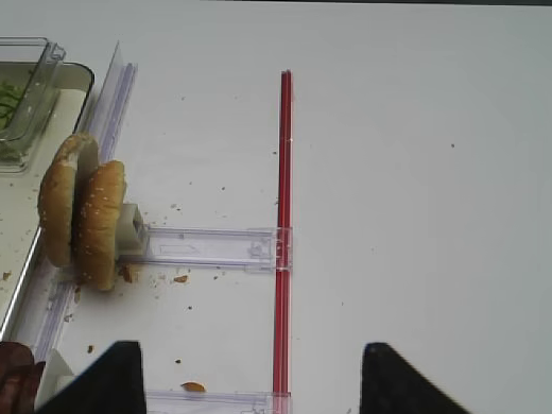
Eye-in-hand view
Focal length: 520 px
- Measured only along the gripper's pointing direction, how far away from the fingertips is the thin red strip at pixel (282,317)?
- ~22.9 cm
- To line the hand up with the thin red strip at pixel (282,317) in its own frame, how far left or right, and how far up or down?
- right 2.3 cm, down 11.8 cm
